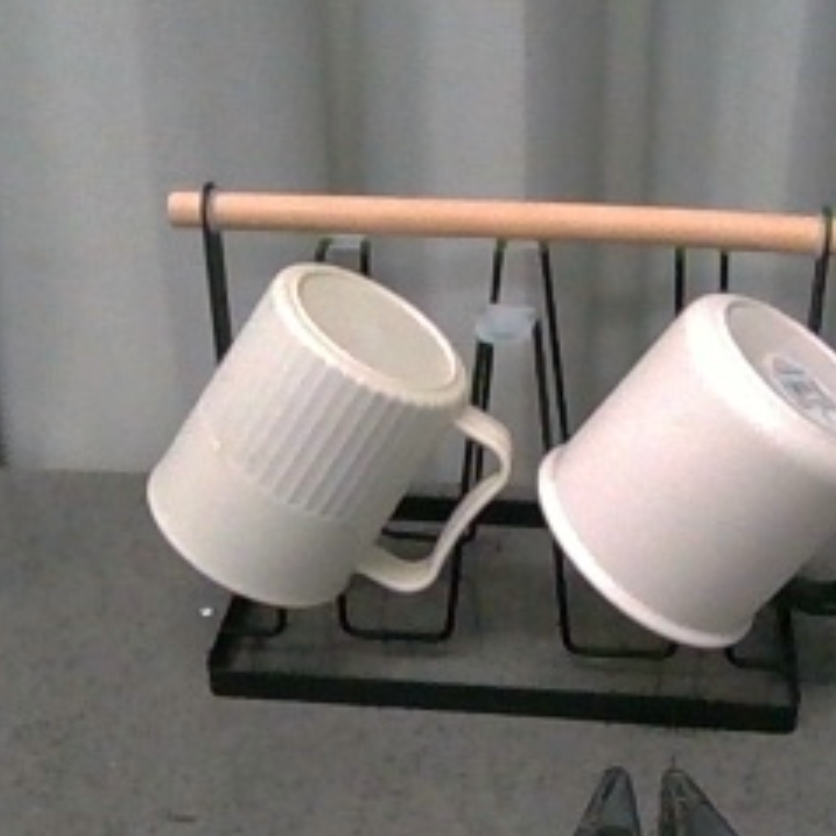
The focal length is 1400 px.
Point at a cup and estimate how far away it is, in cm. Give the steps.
Pixel: (278, 484)
Edges: (245, 597), (430, 321)
Size in the image = √((430 − 245)² + (597 − 321)²) = 332 px
Actual size ≈ 11.7 cm
Depth = focal length × actual size ÷ size in the image = 1400 × 11.7 ÷ 332 = 49.3 cm
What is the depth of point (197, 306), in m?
0.581
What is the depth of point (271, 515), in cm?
46.9
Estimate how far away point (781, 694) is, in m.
0.536
